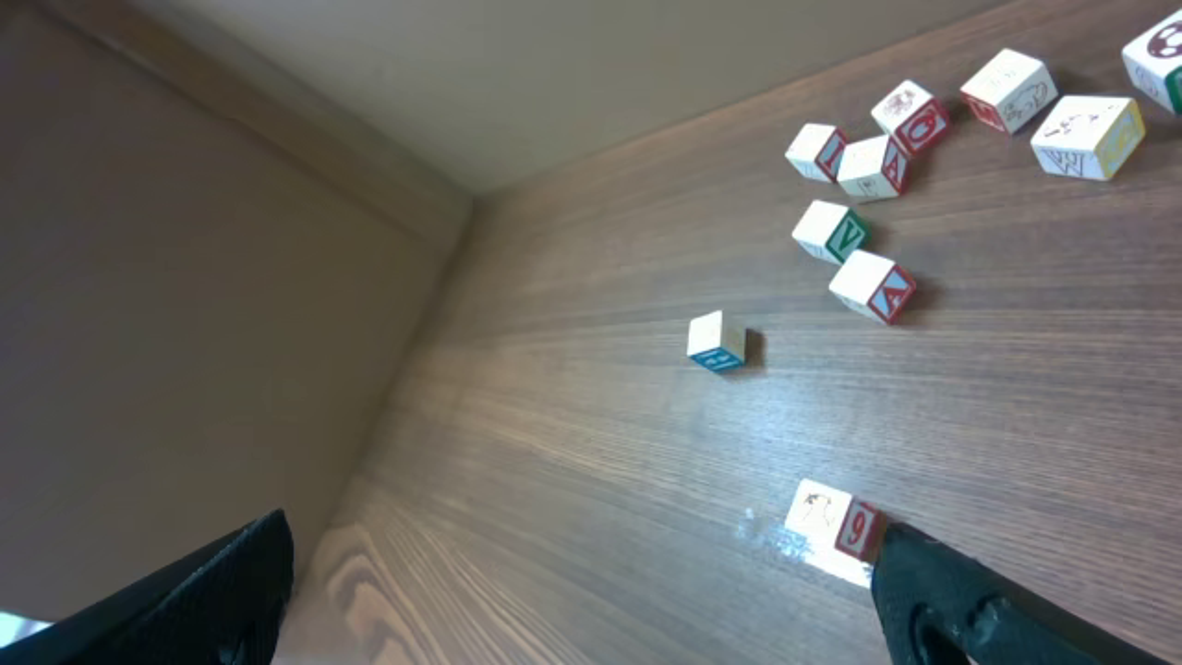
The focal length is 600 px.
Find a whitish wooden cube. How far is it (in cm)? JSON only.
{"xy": [1090, 135], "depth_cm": 29.2}
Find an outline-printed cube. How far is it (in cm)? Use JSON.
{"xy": [832, 231], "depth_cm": 38.7}
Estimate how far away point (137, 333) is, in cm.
80.6
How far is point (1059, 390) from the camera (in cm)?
28.1
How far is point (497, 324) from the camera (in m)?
0.771
